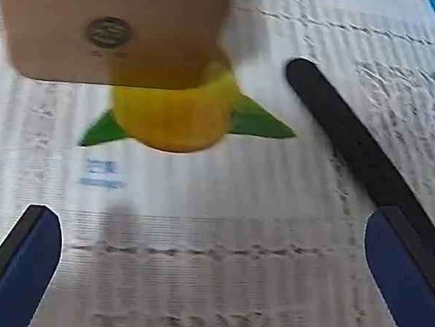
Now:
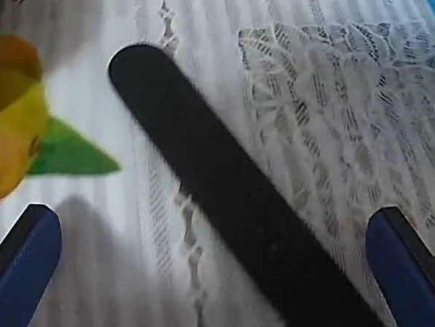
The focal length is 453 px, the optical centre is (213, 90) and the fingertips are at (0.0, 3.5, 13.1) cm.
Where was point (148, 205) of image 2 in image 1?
[314, 161]
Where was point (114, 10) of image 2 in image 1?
[275, 31]
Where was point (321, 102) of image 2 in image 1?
[403, 115]
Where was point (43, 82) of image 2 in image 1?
[233, 71]
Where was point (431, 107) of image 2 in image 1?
out of view
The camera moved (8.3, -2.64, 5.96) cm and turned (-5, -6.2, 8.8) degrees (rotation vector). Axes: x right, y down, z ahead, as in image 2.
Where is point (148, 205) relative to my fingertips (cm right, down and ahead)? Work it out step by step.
Match in image 1: (314, 161)
Lens distortion: small
Without the rotation = (314, 161) rotated by (5, 6.2, -8.8) degrees = (373, 102)
Shift in x = 373 - 148 = 225 px
Pixels from centre = 373 - 213 = 160 px
Depth = (focal length * move right - pixels from centre * move ahead) / shift = (453 * 8.3 - 160 * 5.96) / 225 = (3759.9 - 953.6) / 225 = 2806.3 / 225 = 12.5 cm
Right of the camera ~ -1.9 cm
Down from the camera ~ 3.3 cm
Offset = (right, down, depth) - fingertips = (-1.9, 3.3, 12.5) - (0.0, 3.5, 13.1) = (-1.9, -0.2, -0.6) cm
Between the fingers? yes
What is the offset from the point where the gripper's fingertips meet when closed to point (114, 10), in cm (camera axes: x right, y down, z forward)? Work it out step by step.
Match in image 1: (275, 31)
Lens distortion: small
Without the rotation = (275, 31) rotated by (5, 6.2, -8.8) degrees = (314, -24)
Shift in x = 314 - 114 = 200 px
Pixels from centre = 314 - 213 = 101 px
Depth = (focal length * move right - pixels from centre * move ahead) / shift = (453 * 8.3 - 101 * 5.96) / 200 = (3759.9 - 601.96) / 200 = 3157.94 / 200 = 15.8 cm
Right of the camera ~ -3.6 cm
Down from the camera ~ -2.9 cm
Offset = (right, down, depth) - fingertips = (-3.6, -2.9, 15.8) - (0.0, 3.5, 13.1) = (-3.6, -6.4, 2.7) cm
Between the fingers? no
